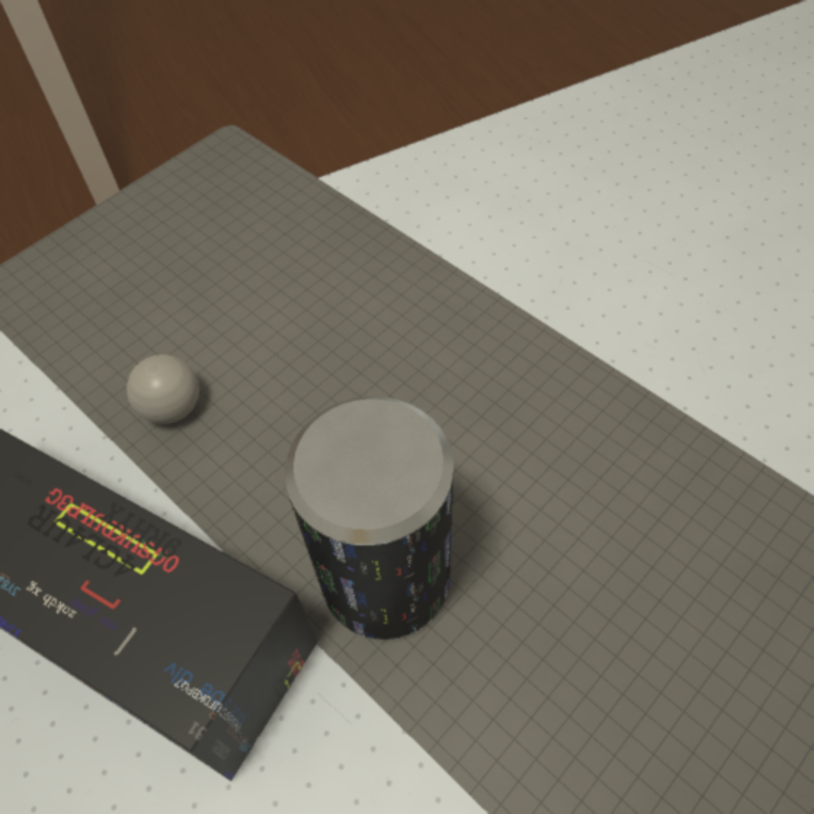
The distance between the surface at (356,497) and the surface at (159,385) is 7.4 in.
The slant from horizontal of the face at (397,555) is 90 deg.
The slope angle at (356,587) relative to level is 90 deg.
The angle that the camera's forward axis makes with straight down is 34 deg.
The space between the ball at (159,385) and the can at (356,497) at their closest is 4.6 in.
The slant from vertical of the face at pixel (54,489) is 90 deg.
